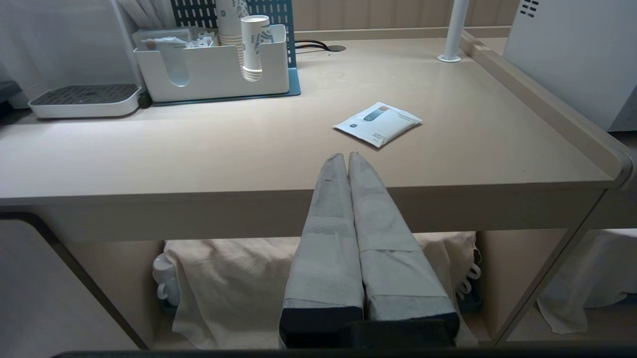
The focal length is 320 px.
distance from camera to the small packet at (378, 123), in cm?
55.5cm
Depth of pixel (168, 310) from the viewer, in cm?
79.8cm
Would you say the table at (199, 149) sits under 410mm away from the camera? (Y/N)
N
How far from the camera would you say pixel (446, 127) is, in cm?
54.9cm
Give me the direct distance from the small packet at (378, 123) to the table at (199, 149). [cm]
29.9cm
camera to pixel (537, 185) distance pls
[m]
0.434m
